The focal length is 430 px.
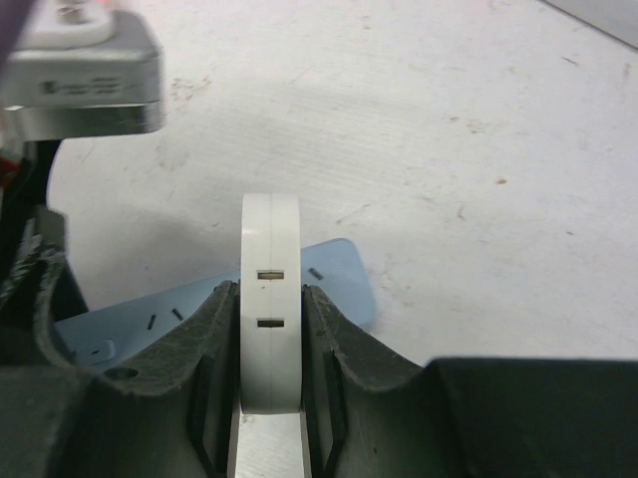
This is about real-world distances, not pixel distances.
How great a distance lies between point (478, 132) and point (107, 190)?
0.225m

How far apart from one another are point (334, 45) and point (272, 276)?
0.214 metres

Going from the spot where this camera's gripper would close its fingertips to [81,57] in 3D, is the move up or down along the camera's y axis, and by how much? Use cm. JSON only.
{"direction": "up", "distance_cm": 6.3}

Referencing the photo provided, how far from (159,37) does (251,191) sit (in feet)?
0.463

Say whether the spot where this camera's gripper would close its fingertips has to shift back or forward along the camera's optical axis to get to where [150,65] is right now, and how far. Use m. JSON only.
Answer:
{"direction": "back", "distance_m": 0.040}

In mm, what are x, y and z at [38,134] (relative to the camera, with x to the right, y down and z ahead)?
(-77, -29, 111)

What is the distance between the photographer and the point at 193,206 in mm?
253

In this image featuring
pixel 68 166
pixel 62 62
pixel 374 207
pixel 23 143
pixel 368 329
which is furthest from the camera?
pixel 68 166

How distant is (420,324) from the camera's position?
0.741ft

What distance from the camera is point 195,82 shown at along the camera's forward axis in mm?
280

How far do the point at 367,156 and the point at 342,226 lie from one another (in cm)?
4.5

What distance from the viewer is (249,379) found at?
11.4cm

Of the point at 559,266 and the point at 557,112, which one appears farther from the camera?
the point at 557,112

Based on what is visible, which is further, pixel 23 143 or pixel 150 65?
pixel 23 143

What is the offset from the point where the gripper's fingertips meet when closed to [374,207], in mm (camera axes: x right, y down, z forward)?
(48, -36, 98)

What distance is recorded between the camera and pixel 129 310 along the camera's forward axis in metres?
0.206

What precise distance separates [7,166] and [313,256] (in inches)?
5.15

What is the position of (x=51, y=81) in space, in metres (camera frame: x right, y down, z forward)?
(-0.068, -0.040, 0.102)

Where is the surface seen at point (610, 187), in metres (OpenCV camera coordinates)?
(0.154, -0.027, 0.242)

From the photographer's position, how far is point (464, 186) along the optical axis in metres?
0.247

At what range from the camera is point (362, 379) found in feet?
0.214

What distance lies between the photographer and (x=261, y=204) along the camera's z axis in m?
0.123

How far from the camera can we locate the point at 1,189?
0.413 ft

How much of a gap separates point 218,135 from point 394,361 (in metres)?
0.219

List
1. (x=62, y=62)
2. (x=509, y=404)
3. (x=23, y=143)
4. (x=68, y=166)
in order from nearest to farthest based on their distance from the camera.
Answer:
(x=509, y=404)
(x=62, y=62)
(x=23, y=143)
(x=68, y=166)

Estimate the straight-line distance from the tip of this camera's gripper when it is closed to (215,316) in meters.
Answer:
0.043

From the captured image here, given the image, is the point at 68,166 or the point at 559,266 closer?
the point at 559,266
